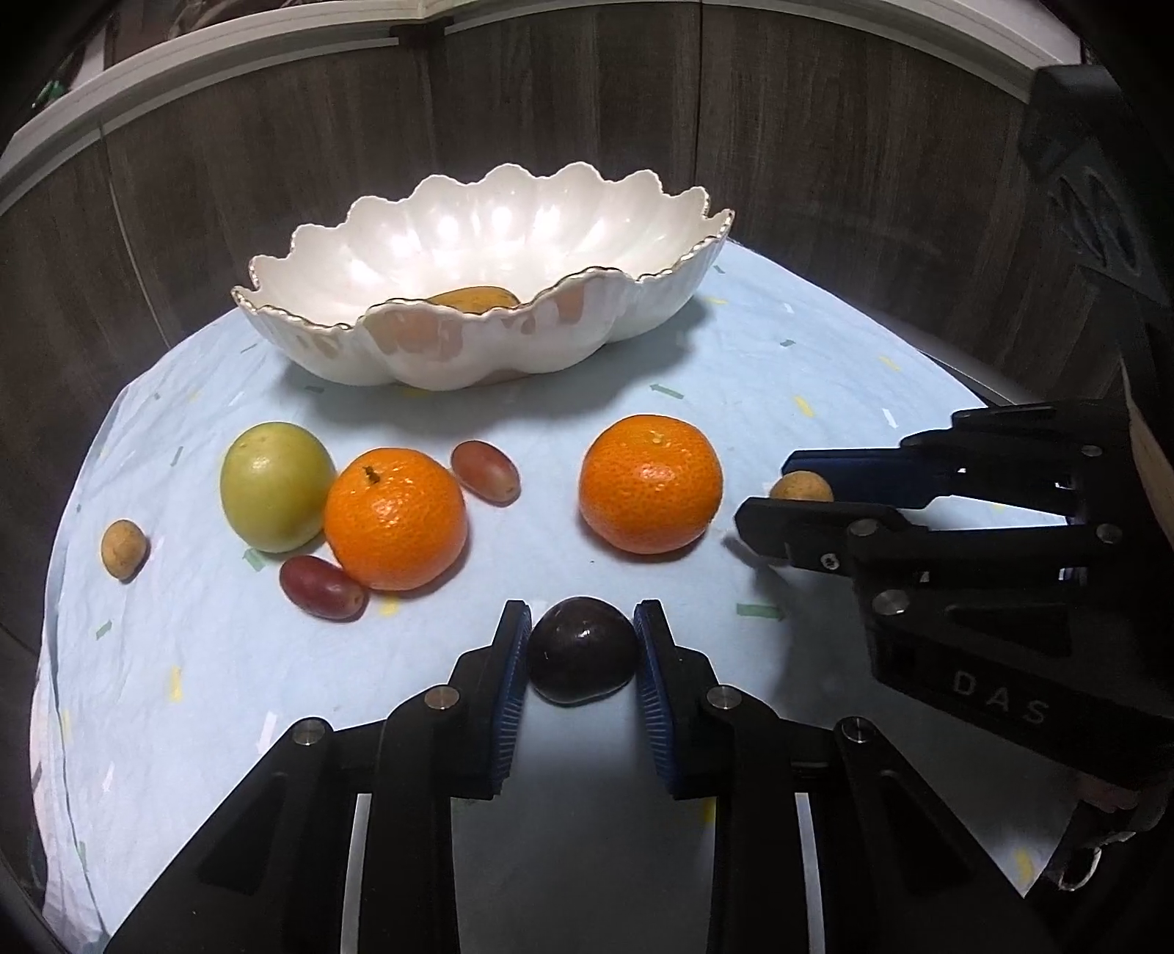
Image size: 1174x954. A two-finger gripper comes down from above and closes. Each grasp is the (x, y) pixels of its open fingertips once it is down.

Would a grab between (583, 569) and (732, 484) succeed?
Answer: Yes

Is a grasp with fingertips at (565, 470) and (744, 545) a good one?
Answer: No

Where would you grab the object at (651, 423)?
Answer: [[545, 510], [729, 475]]

